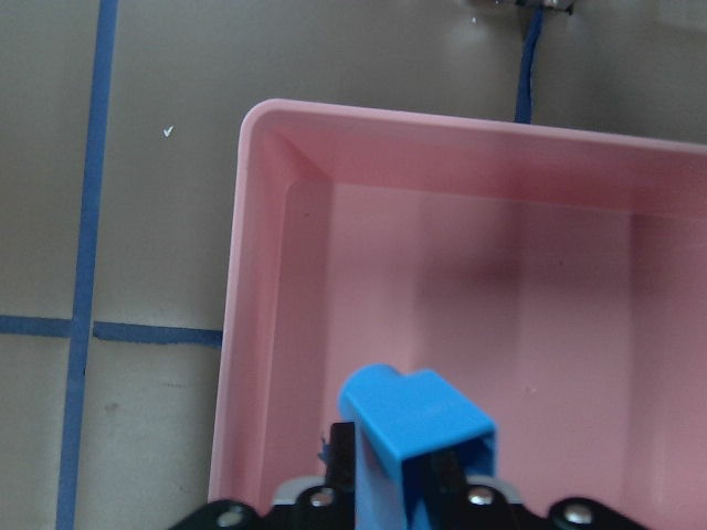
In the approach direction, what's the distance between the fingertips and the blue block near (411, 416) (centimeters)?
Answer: around 1.1 centimeters
